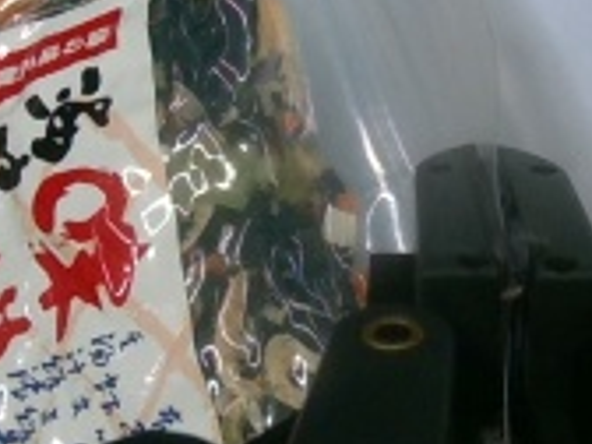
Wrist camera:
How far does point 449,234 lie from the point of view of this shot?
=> 8.6 cm
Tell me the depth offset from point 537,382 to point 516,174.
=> 2.6 cm
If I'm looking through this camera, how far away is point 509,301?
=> 8.0 cm
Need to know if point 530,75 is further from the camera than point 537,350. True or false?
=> true
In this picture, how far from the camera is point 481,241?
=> 8.4 cm
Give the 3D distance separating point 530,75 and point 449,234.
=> 14.0 cm
